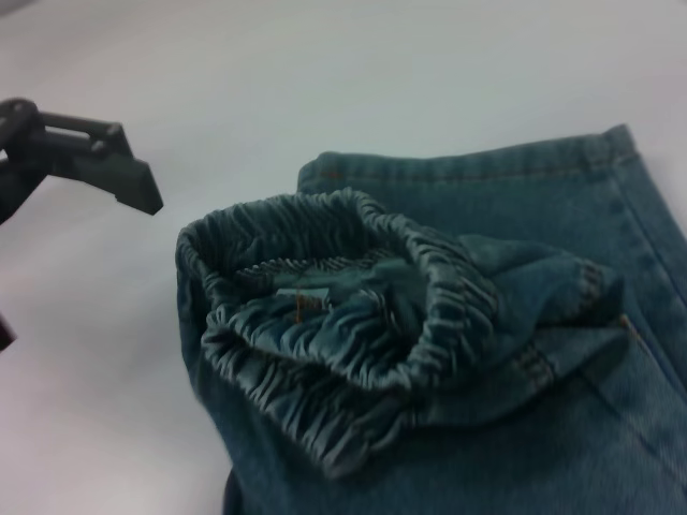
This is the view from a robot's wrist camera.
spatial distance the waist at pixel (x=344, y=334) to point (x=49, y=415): 0.19 m.
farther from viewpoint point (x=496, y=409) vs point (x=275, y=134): Point (x=275, y=134).
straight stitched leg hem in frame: Yes.
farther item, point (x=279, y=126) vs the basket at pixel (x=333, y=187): No basket in this image.
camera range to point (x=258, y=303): 0.26 m.
